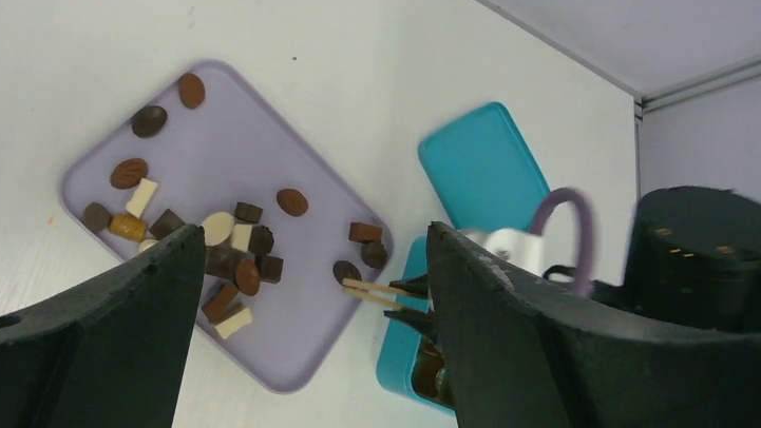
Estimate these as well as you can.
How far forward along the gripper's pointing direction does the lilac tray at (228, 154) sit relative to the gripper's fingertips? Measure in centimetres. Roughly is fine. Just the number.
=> 24
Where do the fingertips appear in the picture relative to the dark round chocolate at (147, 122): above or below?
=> below
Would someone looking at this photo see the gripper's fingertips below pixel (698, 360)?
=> no
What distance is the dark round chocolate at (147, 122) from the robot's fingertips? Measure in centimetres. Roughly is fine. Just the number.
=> 33
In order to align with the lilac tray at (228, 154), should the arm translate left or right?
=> left
